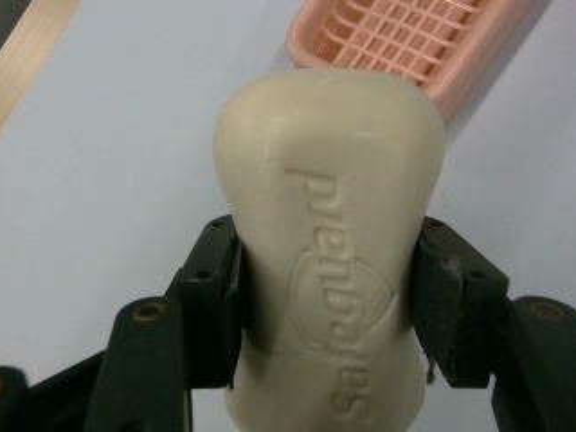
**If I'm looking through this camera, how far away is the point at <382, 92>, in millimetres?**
78

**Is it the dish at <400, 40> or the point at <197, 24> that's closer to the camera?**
dish at <400, 40>

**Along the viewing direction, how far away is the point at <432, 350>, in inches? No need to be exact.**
3

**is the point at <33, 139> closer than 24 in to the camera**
yes

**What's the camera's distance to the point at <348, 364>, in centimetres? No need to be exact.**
8

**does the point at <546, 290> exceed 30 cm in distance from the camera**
no

